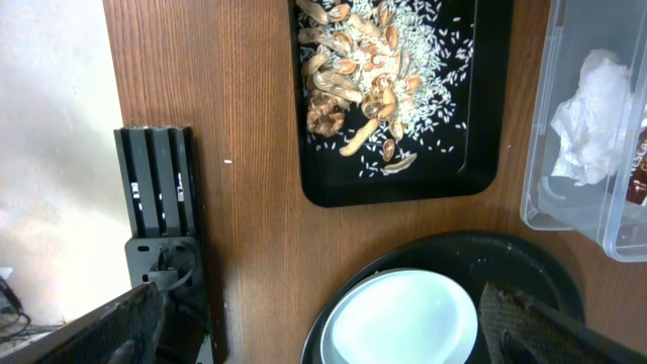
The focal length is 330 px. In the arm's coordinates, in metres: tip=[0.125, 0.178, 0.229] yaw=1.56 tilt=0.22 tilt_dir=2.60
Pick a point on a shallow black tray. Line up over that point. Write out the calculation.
Shallow black tray: pixel (472, 257)
Where the gripper would land: (295, 154)
Error right in the image ≈ 0.202 m
Error up in the image ≈ -0.122 m
Image right, in the arm's axes = (cos(yaw), sin(yaw)) = (cos(1.56), sin(1.56)) = (0.011, 1.000)
Image up, in the arm's axes = (-sin(yaw), cos(yaw)) = (-1.000, 0.011)
Move = error right × image right + error up × image up = 0.202 × (0.011, 1.000) + (-0.122) × (-1.000, 0.011) = (0.124, 0.201) m
Goal = tip + move = (0.125, 0.178) + (0.124, 0.201) = (0.249, 0.379) m
Length of the move = √(0.124² + 0.201²) = 0.236 m
Lined up before moving (within 0.02 m)? 0.236 ≥ 0.02, so no
